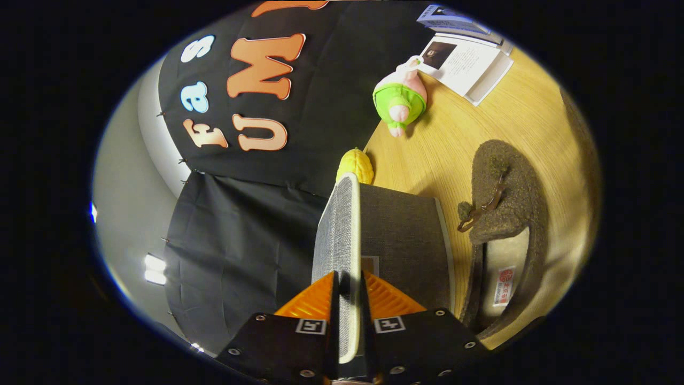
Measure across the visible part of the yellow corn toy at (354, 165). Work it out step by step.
True size ≈ 11.6 cm
Edge pixels: (339, 164), (373, 167)
Apparent size = √((373 - 339)² + (167 - 164)²) = 34 px
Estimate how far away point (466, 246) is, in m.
0.198
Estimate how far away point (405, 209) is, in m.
0.231
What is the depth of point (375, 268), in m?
0.170
